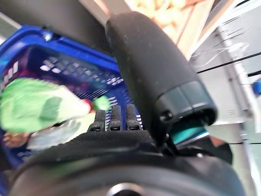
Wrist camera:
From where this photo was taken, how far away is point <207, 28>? 39.5 cm
